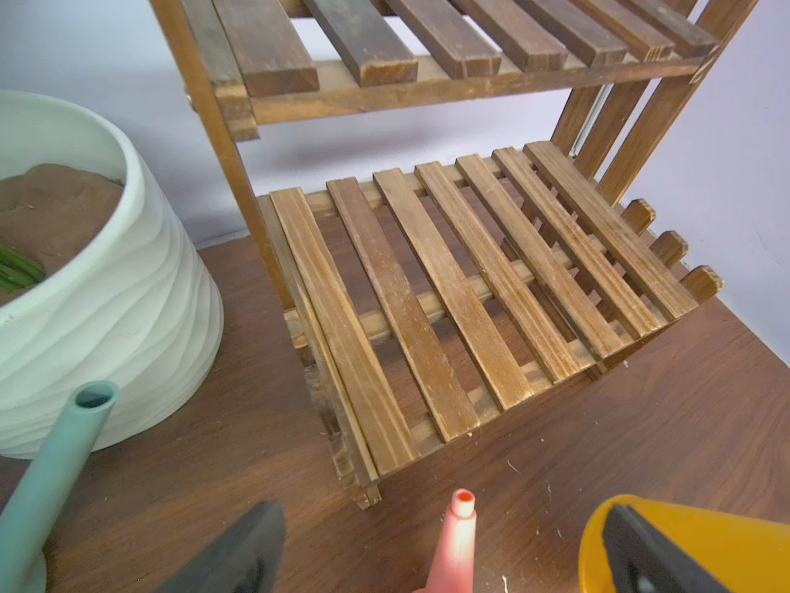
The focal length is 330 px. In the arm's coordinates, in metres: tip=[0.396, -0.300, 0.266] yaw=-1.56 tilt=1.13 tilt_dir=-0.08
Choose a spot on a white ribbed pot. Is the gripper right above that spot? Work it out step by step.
White ribbed pot: pixel (94, 318)
Where the gripper would land: (392, 564)
Offset right in the image ≈ -0.188 m
Offset up in the image ≈ 0.100 m
Image right, in the arm's axes = (cos(yaw), sin(yaw)) = (cos(-1.56), sin(-1.56)) = (0.011, -1.000)
Image up, in the arm's axes = (-sin(yaw), cos(yaw)) = (1.000, 0.011)
Move = offset right × image right + offset up × image up = -0.188 × (0.011, -1.000) + 0.100 × (1.000, 0.011) = (0.098, 0.189) m
Target = tip + move = (0.396, -0.300) + (0.098, 0.189) = (0.494, -0.111) m
Distance to move = √(0.098² + 0.189²) = 0.213 m
Lined up (within 0.02 m)? 0.213 ≥ 0.02, so no
